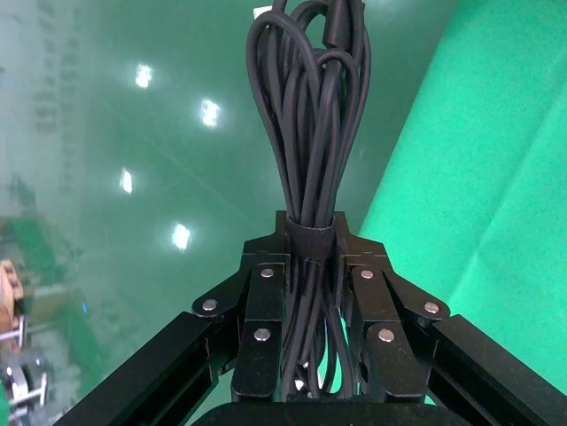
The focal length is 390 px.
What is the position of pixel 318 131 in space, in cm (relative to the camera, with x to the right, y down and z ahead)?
(1.2, -2.8, 13.1)

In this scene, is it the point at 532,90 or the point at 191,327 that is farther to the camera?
the point at 532,90

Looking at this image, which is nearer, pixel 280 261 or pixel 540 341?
pixel 280 261

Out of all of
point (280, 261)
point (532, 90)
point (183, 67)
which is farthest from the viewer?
point (183, 67)

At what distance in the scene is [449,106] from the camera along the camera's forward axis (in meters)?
0.355

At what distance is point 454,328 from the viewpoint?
100mm

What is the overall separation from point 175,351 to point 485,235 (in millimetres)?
331

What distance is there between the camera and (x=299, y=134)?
139 millimetres

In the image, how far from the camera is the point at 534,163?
0.314 meters

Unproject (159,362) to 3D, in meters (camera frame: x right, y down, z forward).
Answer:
(-0.028, 0.034, 0.088)

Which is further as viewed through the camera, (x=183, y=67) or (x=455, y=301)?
(x=183, y=67)

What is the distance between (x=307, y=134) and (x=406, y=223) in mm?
286

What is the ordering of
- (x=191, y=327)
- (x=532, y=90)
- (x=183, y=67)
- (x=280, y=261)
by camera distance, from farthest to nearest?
1. (x=183, y=67)
2. (x=532, y=90)
3. (x=280, y=261)
4. (x=191, y=327)

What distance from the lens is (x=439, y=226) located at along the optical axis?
374mm

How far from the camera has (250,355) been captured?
0.088 meters

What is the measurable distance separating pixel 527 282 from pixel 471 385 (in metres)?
0.290

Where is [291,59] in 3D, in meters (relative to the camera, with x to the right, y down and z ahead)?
(0.003, -0.054, 0.137)

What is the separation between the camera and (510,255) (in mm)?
334

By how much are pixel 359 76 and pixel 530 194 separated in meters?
0.263

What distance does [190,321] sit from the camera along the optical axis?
10.2 cm

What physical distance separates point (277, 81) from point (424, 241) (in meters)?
0.298

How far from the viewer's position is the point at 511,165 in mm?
326

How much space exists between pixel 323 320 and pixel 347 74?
0.311 feet
